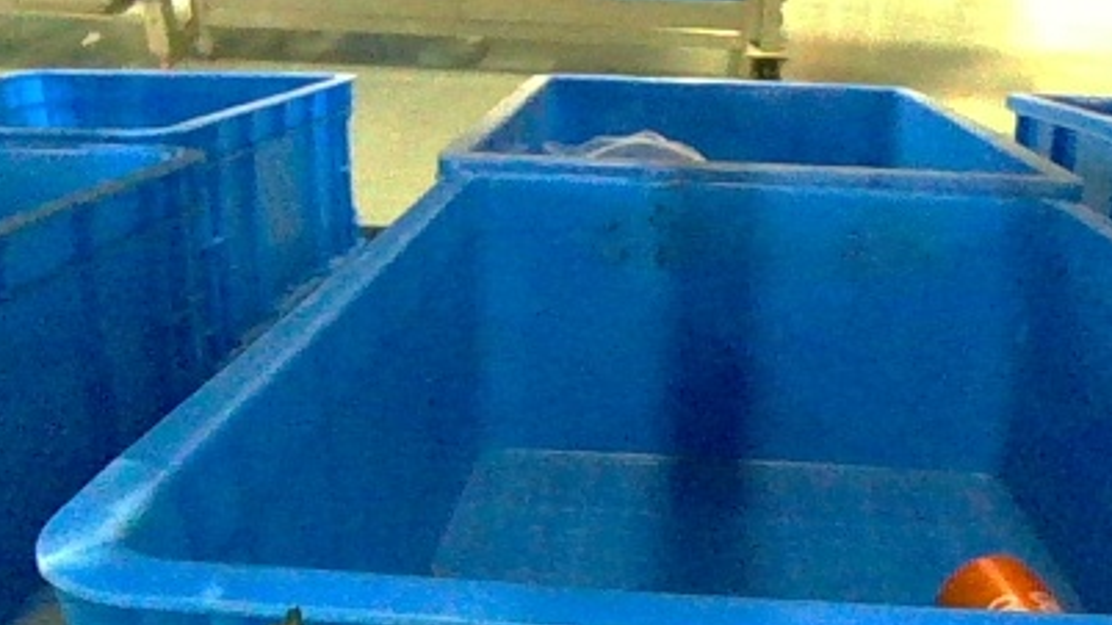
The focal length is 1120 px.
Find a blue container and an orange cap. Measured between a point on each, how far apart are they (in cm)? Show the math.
Blue container: pixel (612, 474), depth ≈ 59.1 cm
Orange cap: pixel (994, 584), depth ≈ 40.8 cm
Gap in the image plane ≈ 14.5 cm
Depth gap = 59.1 - 40.8 = 18.3 cm
Straight-line distance = √(gap in the image plane² + depth gap²) = √(14.5² + 18.3²) = 23.3 cm
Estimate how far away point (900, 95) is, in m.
0.982
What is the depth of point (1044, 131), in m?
0.905
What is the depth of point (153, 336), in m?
0.567
